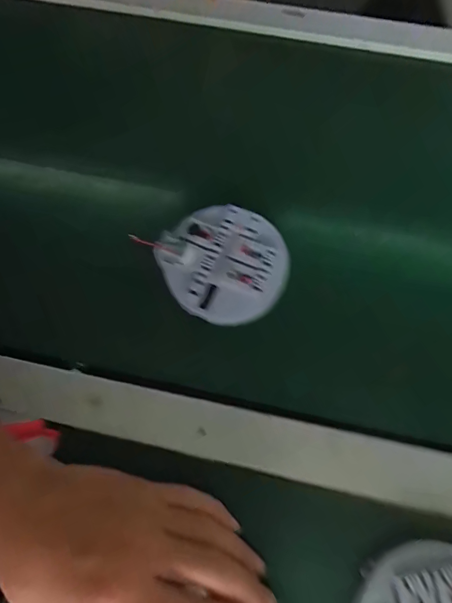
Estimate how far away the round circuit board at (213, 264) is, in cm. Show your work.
Opposite edges: (154, 258), (290, 258)
Physical size ≈ 11.4 cm
Size in pixels = 290 - 154 = 136 px
Focal length ≈ 400 px
Distance from the camera = focal length × physical size / size in pixels = 400 × 11.4 / 136 = 33.5 cm
